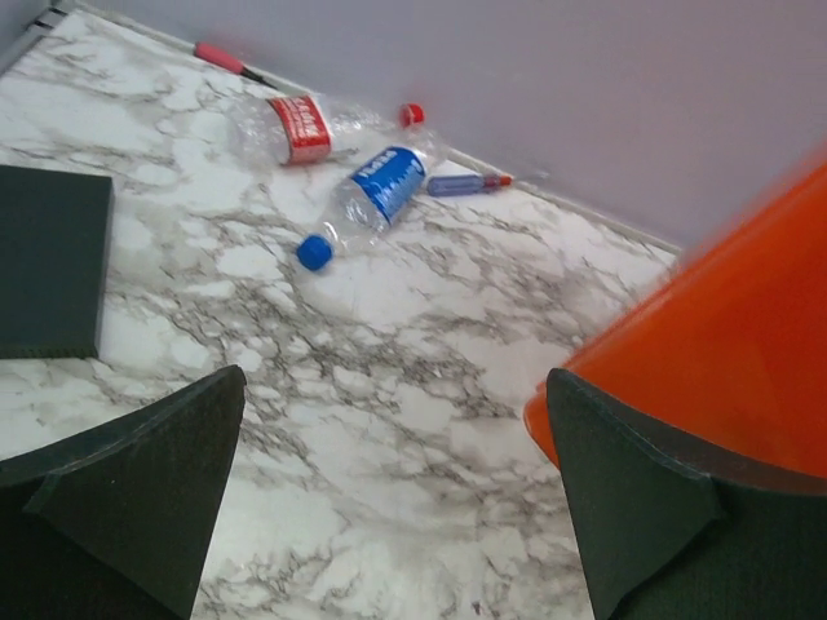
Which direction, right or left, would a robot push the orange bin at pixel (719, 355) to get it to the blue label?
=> left
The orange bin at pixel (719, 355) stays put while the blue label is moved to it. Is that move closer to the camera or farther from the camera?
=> closer
